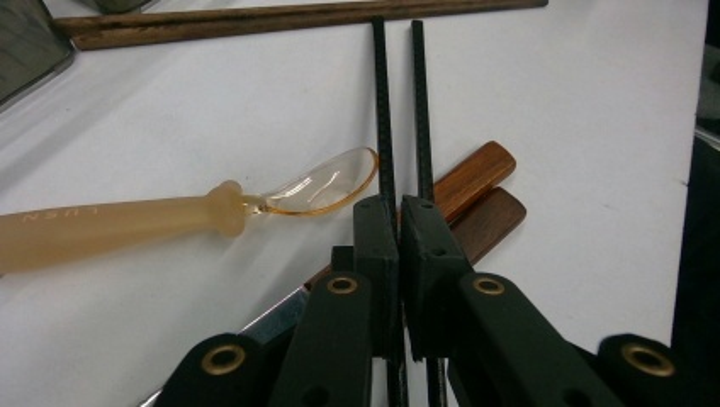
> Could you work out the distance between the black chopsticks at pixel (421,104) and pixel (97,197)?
Estimated: 137 millimetres.
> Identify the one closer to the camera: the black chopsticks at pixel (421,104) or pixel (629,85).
I'd say the black chopsticks at pixel (421,104).
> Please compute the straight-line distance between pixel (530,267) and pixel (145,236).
Close to 138 millimetres.
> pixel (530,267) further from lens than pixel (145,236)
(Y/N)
Y.
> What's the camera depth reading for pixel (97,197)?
Close to 134 millimetres.
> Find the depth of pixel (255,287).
Close to 125 millimetres.
